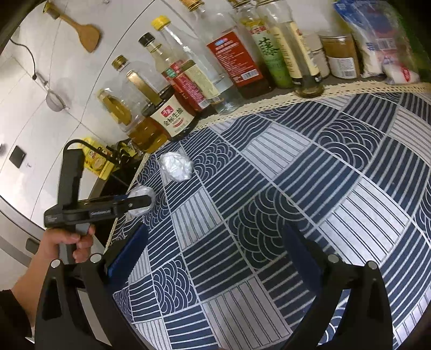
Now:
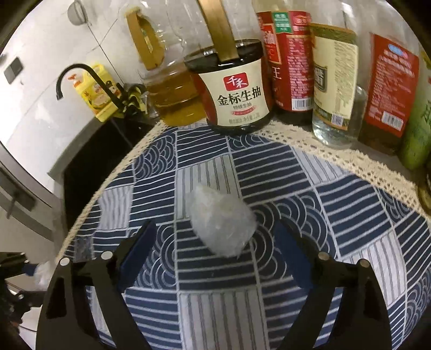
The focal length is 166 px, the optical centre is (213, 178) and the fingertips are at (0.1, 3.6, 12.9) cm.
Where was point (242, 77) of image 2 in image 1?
[168, 108]
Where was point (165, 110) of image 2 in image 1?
[145, 144]
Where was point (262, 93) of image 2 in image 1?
[183, 109]
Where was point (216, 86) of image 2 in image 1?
[160, 118]
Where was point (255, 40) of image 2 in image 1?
[167, 87]
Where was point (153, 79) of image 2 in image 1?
[130, 129]
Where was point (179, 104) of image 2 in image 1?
[151, 138]
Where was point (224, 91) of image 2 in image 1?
[164, 118]
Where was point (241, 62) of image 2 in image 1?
[164, 101]
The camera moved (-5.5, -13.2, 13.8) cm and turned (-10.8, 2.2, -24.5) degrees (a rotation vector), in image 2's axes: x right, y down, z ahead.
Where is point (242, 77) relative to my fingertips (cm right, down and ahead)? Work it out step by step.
Same point in image 1: (168, 108)
Lens distortion: too large to triangulate
Depth by eye ~ 14.9 cm
Right of the camera ~ 3.0 cm
Down from the camera ~ -10.6 cm
Offset = (right, down, depth) - fingertips = (3.0, -10.6, 14.9) - (0.1, 3.6, 12.9) = (2.9, -14.2, 2.0) cm
Is that point where the fingertips would close? no
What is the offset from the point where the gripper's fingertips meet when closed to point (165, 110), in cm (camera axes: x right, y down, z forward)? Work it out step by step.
Same point in image 1: (145, 144)
Lens distortion: too large to triangulate
Depth by eye ~ 26.5 cm
Right of the camera ~ -8.4 cm
Down from the camera ~ -12.0 cm
Offset = (right, down, depth) - fingertips = (-8.4, -12.0, 26.5) - (0.1, 3.6, 12.9) = (-8.5, -15.6, 13.6) cm
Is that point where the fingertips would close? no
